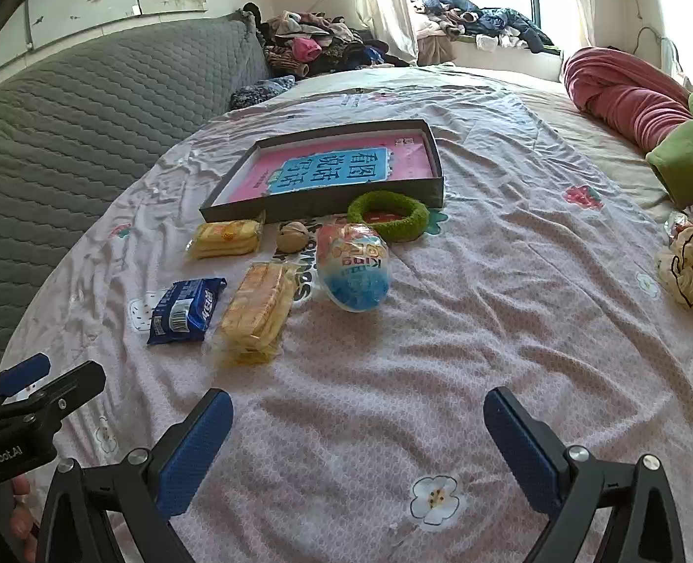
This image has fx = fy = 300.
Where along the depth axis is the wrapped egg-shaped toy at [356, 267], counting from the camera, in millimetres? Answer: 196 mm
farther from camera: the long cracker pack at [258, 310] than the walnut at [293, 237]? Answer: no
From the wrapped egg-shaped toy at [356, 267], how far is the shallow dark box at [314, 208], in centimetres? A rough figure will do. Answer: 17 cm
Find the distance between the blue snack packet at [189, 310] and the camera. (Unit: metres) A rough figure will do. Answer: 0.24 m
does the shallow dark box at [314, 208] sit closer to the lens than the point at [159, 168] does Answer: yes
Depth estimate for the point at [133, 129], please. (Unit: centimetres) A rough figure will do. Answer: 67 cm
